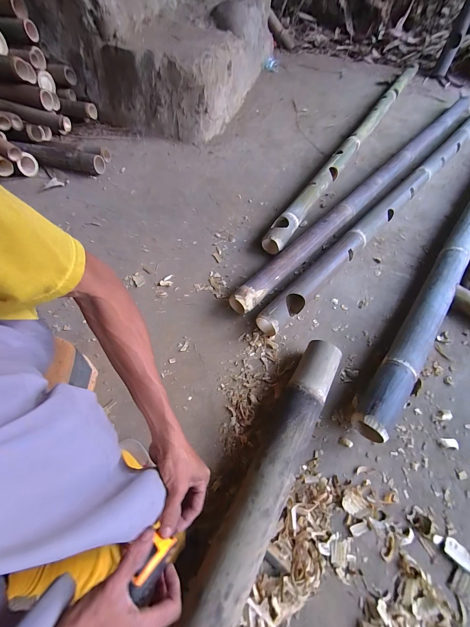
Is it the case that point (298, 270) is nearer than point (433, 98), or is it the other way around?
point (298, 270)

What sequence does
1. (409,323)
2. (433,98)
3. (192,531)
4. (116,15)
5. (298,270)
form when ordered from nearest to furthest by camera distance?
(192,531) → (409,323) → (298,270) → (116,15) → (433,98)

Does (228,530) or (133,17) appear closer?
(228,530)

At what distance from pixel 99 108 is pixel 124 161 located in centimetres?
31.5

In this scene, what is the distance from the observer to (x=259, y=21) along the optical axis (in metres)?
1.02

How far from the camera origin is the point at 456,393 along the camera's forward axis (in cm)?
52.0

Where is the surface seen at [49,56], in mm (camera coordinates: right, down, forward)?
(-689, -954, 947)

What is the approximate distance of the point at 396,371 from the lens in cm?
47.6

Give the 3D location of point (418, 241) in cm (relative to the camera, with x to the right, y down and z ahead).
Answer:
(52.9, -20.7, 73.8)

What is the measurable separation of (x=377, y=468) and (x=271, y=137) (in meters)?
1.13

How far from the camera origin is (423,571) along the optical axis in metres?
0.39

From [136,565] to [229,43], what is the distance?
1425 millimetres

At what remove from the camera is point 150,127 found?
1.02 metres

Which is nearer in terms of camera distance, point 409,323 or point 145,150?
point 409,323

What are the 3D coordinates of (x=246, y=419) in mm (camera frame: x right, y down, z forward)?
(22, 209, 503)

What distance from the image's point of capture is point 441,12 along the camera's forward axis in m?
1.20

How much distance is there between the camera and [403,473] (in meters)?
0.46

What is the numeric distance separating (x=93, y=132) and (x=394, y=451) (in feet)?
4.68

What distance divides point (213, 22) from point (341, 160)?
0.75m

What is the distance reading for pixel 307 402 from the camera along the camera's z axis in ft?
1.49

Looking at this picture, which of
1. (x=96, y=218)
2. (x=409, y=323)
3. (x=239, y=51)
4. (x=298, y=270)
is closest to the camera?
(x=409, y=323)

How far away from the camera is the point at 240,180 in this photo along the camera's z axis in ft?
3.00

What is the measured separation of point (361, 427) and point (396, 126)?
120.1cm
